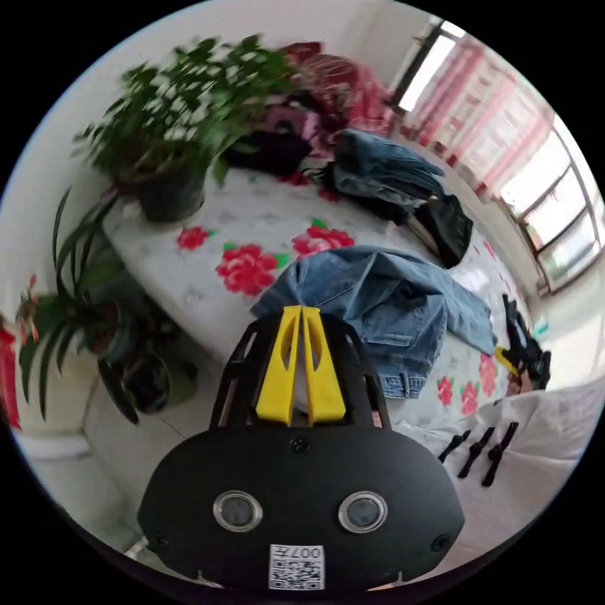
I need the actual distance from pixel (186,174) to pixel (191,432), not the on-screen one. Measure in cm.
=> approximately 131.8 centimeters
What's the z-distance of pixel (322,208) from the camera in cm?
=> approximately 50.5 centimeters
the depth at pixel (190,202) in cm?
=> approximately 31.9 centimeters
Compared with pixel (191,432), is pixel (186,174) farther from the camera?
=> nope
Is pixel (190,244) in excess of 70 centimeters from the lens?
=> nope
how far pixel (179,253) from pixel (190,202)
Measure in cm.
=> approximately 12.4 centimeters
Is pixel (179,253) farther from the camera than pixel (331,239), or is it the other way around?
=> pixel (331,239)
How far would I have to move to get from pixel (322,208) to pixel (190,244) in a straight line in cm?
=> approximately 39.6 centimeters
